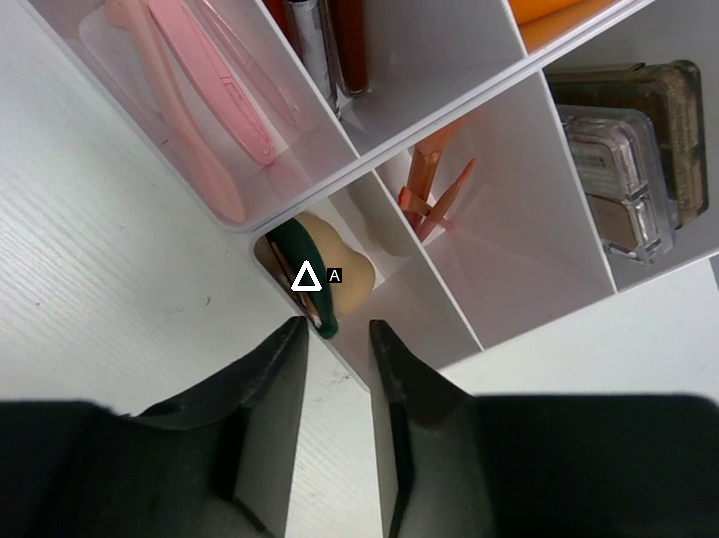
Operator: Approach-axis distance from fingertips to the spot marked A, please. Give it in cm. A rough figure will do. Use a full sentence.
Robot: Only counting the approach direction, the spot marked A is forward of the fingertip plane by 2 centimeters.
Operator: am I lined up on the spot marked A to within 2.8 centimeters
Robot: Yes.
